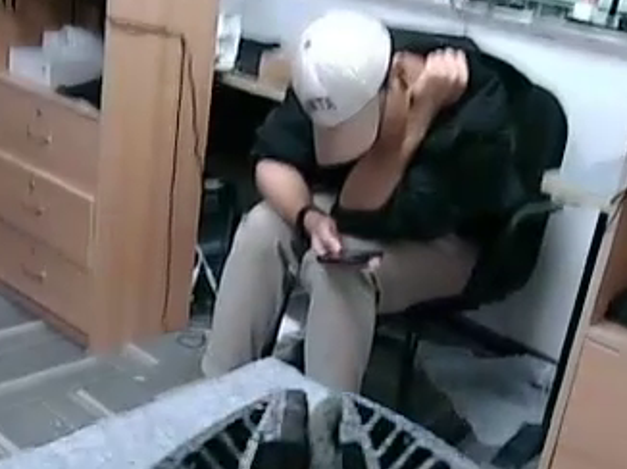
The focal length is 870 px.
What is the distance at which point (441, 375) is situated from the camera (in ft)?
6.61

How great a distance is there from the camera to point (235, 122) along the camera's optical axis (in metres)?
2.21

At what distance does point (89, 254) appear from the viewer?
202.4 centimetres

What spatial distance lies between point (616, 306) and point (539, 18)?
862mm

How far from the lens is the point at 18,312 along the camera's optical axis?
227.3cm

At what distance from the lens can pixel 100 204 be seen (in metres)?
1.97

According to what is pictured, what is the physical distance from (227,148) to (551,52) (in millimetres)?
827

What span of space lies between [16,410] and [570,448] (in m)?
1.14

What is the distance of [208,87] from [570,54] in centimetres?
80.9

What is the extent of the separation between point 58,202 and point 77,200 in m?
0.09

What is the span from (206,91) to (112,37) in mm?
255

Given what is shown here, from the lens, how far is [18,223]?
2.22 meters

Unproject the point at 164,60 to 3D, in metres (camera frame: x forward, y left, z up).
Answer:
(1.955, 0.327, 0.382)

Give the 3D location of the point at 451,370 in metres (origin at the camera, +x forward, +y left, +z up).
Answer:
(2.040, -0.324, -0.320)

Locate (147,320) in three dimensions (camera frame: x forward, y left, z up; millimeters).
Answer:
(2134, 403, -208)

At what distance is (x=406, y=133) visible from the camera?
4.659 feet

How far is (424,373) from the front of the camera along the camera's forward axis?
6.549 ft

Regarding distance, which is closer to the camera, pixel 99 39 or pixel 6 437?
pixel 6 437

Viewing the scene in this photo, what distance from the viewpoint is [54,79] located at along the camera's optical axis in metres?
2.10
